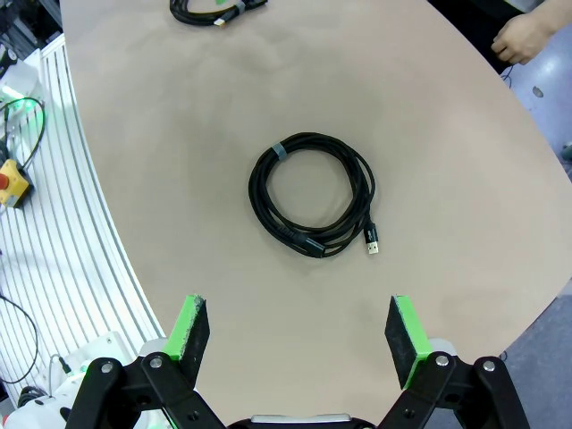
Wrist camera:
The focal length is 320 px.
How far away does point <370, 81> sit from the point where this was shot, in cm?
Close to 39.8 cm.
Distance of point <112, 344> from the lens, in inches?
18.9 in.
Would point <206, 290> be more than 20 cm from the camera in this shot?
Yes.
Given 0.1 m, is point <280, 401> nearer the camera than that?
No.
